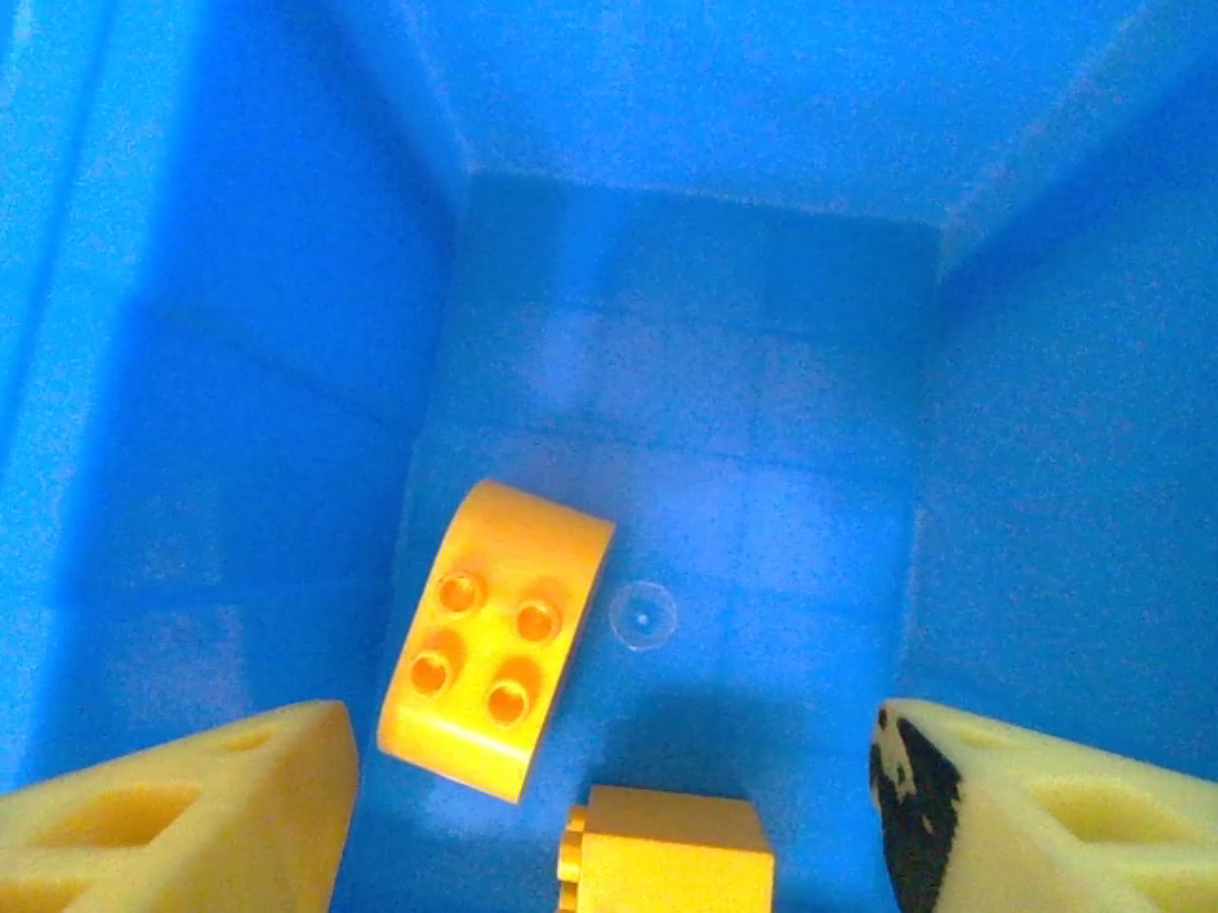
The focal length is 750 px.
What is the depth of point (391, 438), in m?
0.173
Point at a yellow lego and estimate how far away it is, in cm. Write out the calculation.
Pixel: (476, 683)
Opposite edges: (443, 774), (539, 500)
Size in pixels = √((539 − 443)² + (774 − 500)²) = 290 px
Physical size ≈ 5.9 cm
Distance from the camera = focal length × physical size ÷ size in pixels = 750 × 5.9 ÷ 290 = 15.3 cm
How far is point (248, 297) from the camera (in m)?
0.109
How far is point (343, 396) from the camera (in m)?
0.145
